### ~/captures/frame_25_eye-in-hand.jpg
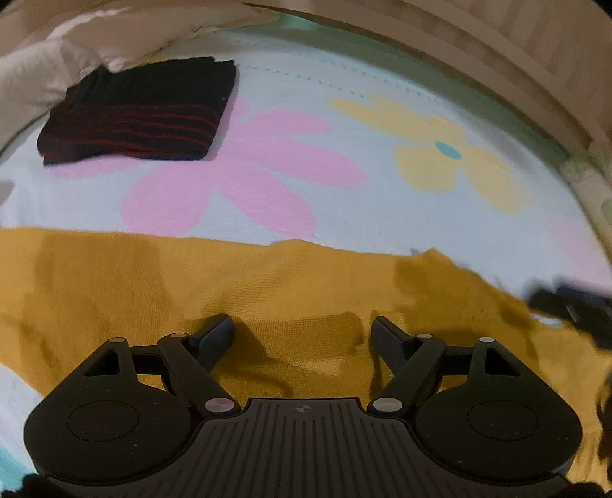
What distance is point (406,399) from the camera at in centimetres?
6.4
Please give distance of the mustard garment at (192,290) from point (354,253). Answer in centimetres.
10.0
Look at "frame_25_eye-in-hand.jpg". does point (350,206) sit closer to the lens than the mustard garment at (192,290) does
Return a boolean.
False
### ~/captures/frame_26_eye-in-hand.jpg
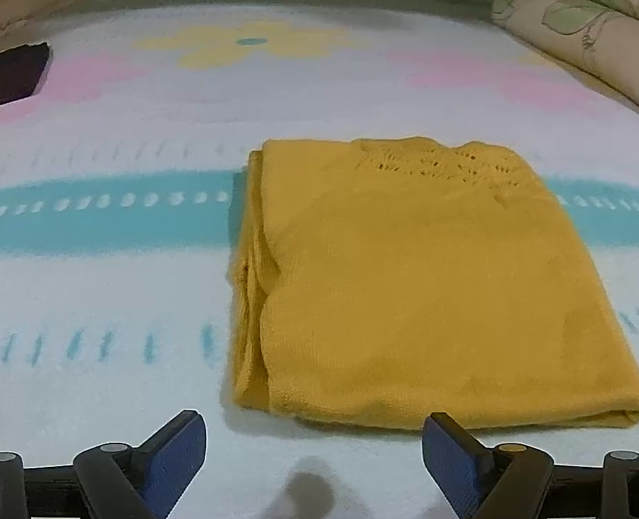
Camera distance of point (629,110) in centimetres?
59.7
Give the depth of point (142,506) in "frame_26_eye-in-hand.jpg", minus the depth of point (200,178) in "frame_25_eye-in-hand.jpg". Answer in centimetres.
-11.9
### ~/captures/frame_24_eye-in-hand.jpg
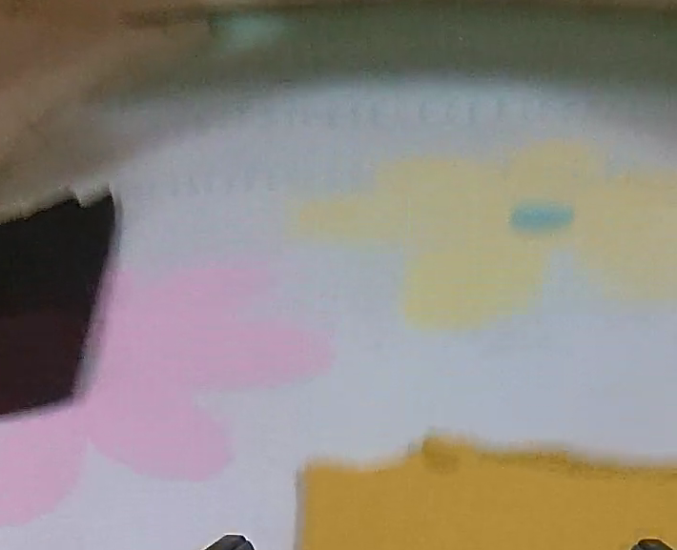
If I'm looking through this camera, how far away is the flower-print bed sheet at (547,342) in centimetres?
35.6
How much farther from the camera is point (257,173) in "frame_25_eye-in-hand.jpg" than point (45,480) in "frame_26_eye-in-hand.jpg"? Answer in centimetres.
12.9
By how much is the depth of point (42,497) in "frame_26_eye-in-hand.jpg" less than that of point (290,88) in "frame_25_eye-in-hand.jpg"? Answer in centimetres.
24.0
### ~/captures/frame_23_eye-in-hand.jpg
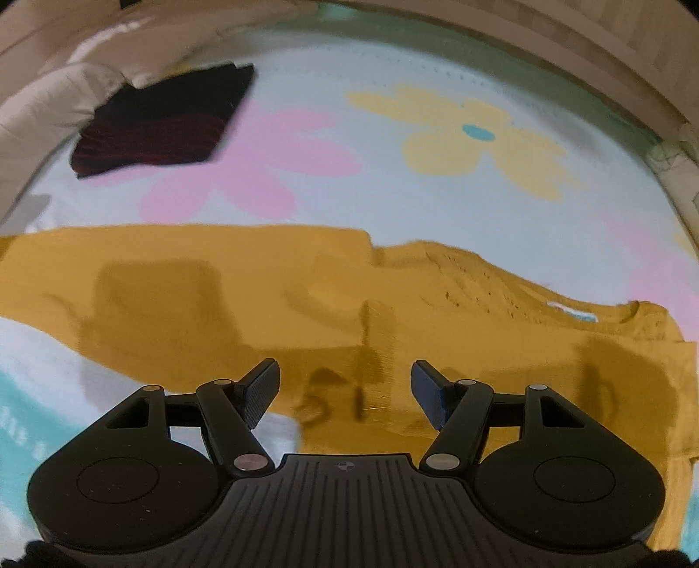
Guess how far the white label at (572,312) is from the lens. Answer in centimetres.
21.8
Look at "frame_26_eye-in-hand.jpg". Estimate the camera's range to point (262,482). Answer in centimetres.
18.4
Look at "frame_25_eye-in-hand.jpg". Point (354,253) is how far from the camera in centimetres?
17.9
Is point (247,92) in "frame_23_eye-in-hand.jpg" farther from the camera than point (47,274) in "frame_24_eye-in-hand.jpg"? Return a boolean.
False
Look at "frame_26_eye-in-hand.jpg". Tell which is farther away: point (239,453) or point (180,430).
point (239,453)
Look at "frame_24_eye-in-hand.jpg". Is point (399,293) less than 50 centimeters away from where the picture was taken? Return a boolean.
True
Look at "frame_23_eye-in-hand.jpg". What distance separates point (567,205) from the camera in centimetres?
30.2
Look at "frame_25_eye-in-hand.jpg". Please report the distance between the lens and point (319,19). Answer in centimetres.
60.9
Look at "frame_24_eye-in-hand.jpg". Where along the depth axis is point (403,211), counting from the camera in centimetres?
49.1
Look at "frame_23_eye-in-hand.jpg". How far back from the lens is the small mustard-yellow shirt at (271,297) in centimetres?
19.3
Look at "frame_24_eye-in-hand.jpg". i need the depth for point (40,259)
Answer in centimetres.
46.9
